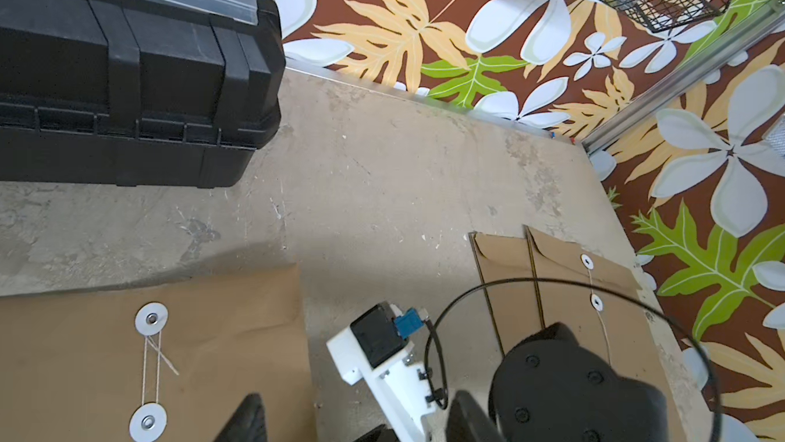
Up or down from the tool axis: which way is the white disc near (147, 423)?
Move down.

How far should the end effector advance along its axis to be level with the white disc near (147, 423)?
That'd be 12.6 centimeters.

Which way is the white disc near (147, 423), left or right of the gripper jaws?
Left, I think.

